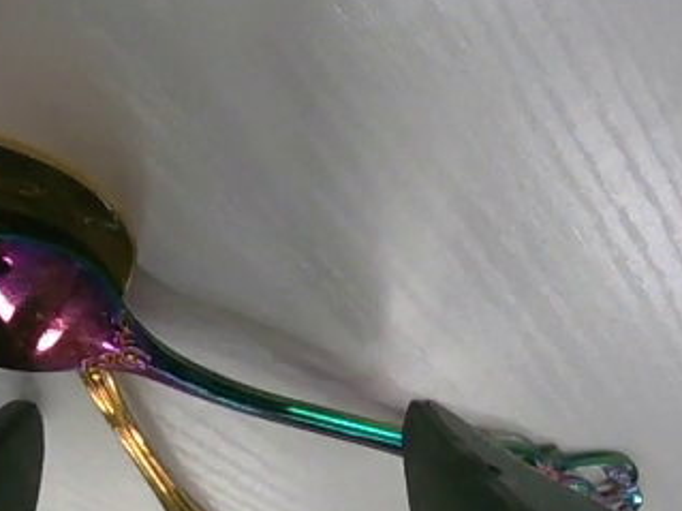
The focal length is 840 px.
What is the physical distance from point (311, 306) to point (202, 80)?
0.047 metres

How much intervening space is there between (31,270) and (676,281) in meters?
0.118

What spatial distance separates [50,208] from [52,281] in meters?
0.011

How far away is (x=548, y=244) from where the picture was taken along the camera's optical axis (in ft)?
0.496

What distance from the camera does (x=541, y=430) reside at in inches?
7.30

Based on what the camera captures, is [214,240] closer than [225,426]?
Yes

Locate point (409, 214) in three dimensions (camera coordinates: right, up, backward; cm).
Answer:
(1.1, 0.6, -14.0)

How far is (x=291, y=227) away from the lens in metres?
0.135

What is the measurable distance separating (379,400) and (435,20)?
77mm

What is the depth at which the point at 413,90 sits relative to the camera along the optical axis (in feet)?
0.412

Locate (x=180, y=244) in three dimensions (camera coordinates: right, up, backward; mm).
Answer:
(-26, 2, -132)

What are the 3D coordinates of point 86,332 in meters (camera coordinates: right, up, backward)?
(-0.039, -0.012, -0.125)

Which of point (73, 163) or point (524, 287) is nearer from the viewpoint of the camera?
point (73, 163)

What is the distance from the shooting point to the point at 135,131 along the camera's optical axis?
0.118 meters

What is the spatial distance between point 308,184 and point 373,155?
1.1 cm

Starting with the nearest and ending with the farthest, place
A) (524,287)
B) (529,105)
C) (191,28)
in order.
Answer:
1. (191,28)
2. (529,105)
3. (524,287)

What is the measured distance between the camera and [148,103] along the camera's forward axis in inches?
4.56

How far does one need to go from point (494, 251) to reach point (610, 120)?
2.8 centimetres

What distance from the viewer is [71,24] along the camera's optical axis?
106 mm

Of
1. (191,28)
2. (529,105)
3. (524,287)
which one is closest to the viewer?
(191,28)

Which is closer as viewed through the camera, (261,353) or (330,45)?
(330,45)

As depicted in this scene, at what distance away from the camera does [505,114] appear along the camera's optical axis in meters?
0.132

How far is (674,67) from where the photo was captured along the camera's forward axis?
135mm
